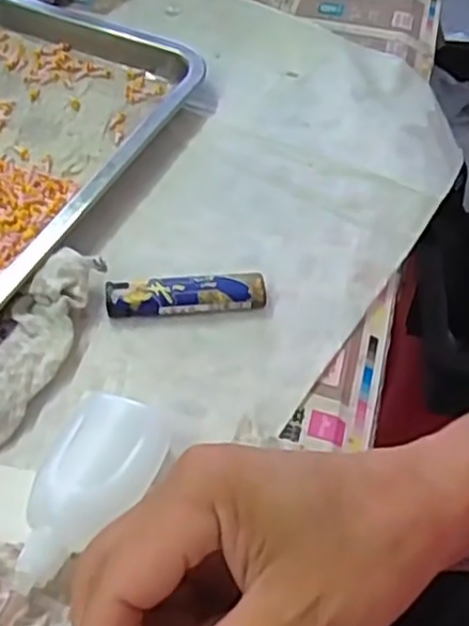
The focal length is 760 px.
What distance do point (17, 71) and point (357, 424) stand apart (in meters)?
0.33

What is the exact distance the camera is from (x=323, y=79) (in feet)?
1.68

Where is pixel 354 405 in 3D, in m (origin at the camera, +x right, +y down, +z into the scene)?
(0.056, 0.043, 0.363)

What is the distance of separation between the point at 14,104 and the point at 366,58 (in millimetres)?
250

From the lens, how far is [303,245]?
42.0cm

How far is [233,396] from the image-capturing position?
35.5 cm

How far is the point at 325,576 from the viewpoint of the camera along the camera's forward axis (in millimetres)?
221

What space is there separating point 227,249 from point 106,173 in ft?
0.27

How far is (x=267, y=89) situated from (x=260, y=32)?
0.230 feet

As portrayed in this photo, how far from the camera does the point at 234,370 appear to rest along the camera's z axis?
0.36 metres

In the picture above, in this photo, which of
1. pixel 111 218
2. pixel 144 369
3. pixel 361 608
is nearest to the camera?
pixel 361 608

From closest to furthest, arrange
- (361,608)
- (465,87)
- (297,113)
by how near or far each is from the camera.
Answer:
(361,608) → (297,113) → (465,87)

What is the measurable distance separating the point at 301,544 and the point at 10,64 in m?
0.41

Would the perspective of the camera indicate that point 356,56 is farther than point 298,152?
Yes

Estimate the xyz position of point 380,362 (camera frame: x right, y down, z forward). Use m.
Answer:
(0.072, 0.024, 0.385)

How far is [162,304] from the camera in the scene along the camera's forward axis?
0.38m

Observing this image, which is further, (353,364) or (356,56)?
(356,56)

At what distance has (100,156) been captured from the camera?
1.492 ft

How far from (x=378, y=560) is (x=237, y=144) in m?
0.30

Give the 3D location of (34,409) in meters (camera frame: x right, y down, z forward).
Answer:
(-0.091, 0.044, 0.342)

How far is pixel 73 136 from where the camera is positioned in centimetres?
46.7

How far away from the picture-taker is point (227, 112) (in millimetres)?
490
